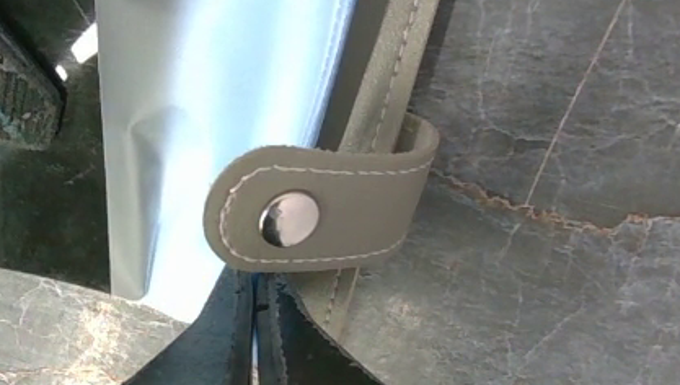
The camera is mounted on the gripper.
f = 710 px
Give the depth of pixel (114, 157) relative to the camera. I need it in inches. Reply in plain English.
The camera's distance to pixel (114, 157) comes out to 5.5 inches.

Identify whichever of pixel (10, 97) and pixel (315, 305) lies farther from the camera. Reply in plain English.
When pixel (10, 97) and pixel (315, 305) are compared by camera distance, the farther is pixel (315, 305).

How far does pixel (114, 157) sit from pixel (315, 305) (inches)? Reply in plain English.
The real-world distance between pixel (315, 305) and pixel (114, 157) is approximately 2.1 inches.

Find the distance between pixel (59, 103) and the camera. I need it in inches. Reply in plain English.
In this image, the depth of pixel (59, 103) is roughly 5.2 inches.

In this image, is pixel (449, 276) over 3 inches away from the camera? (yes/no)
Yes.

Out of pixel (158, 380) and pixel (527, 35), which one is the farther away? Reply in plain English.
Depth comparison of pixel (158, 380) and pixel (527, 35): the farther is pixel (527, 35).

